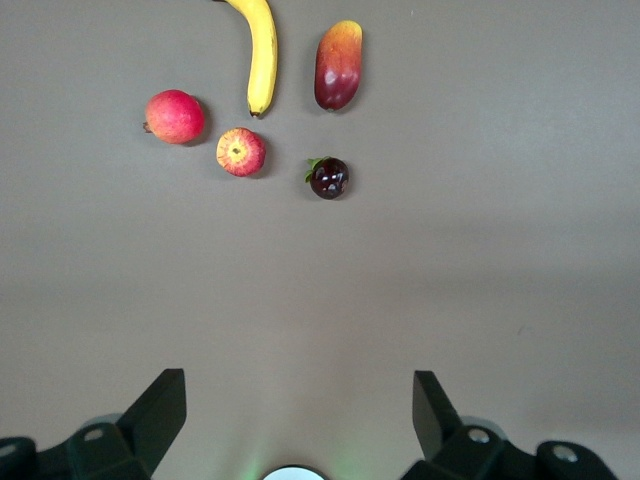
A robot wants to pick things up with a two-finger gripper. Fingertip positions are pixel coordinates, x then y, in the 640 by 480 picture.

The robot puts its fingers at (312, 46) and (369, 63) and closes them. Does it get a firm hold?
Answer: Yes

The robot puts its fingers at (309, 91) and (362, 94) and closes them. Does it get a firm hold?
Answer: Yes

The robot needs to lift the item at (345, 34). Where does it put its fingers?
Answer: [[309, 65], [368, 70]]

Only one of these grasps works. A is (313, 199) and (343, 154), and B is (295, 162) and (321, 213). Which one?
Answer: A

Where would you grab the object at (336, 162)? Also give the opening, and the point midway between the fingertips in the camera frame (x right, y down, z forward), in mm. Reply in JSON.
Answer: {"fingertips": [[313, 152], [342, 201]], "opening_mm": 85, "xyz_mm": [7, -101, 586]}

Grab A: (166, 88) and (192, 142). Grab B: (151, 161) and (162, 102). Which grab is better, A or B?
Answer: A

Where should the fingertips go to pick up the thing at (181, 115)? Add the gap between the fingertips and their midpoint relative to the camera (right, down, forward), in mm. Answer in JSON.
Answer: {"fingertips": [[168, 147], [184, 86]], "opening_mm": 90, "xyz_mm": [-213, -184, 560]}

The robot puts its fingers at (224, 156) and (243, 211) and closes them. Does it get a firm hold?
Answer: No

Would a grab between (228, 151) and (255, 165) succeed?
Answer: No

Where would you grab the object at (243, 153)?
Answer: [[239, 183], [248, 122]]

